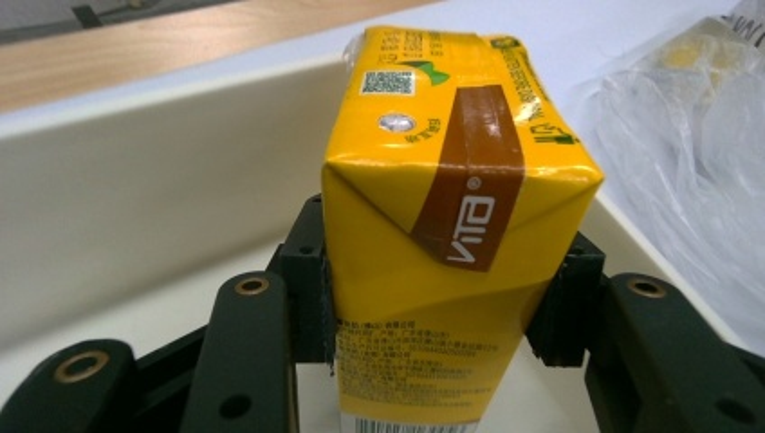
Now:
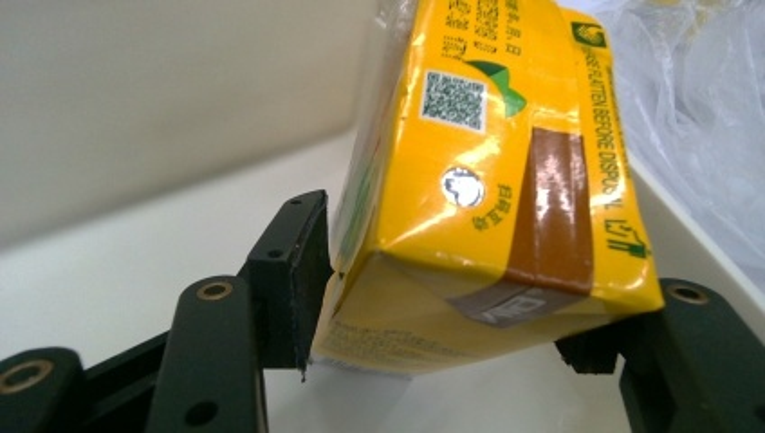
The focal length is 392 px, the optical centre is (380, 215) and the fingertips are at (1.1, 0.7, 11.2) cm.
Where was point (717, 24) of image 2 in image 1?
[733, 91]
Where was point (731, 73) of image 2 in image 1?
[750, 142]
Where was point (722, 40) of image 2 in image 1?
[739, 108]
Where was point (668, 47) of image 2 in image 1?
[685, 113]
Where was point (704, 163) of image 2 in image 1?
[728, 227]
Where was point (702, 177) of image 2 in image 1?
[727, 241]
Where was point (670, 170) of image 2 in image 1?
[693, 236]
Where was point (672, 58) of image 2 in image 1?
[689, 124]
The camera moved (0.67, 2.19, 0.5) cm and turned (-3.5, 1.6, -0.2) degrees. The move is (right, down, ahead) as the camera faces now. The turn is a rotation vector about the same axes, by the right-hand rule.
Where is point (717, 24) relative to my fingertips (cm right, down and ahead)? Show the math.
Match in image 1: (733, 91)
Lens distortion: small
Without the rotation = (733, 91) rotated by (3.5, -1.6, 0.2) degrees = (721, 69)
Shift in y = 69 - 24 = 45 px
Pixels from centre = 69 - 215 = -146 px
Depth = (focal length · move down - pixels from centre · move ahead) / shift = (392 · 2.19 - (-146) · 0.5) / 45 = (858.48 - (-73)) / 45 = 931.48 / 45 = 20.7 cm
Right of the camera ≈ 17.9 cm
Down from the camera ≈ -10.2 cm
Offset = (right, down, depth) - fingertips = (17.9, -10.2, 20.7) - (1.1, 0.7, 11.2) = (16.8, -10.9, 9.5) cm
Would the fingertips close on that exact spot? no
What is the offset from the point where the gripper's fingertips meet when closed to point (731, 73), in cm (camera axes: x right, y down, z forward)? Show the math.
Match in image 1: (750, 142)
Lens distortion: small
Without the rotation = (750, 142) rotated by (3.5, -1.6, 0.2) degrees = (735, 120)
Shift in y = 120 - 73 = 47 px
Pixels from centre = 120 - 215 = -95 px
Depth = (focal length · move down - pixels from centre · move ahead) / shift = (392 · 2.19 - (-95) · 0.5) / 47 = (858.48 - (-47.5)) / 47 = 905.98 / 47 = 19.3 cm
Right of the camera ≈ 17.5 cm
Down from the camera ≈ -7.1 cm
Offset = (right, down, depth) - fingertips = (17.5, -7.1, 19.3) - (1.1, 0.7, 11.2) = (16.4, -7.8, 8.1) cm
Would the fingertips close on that exact spot? no
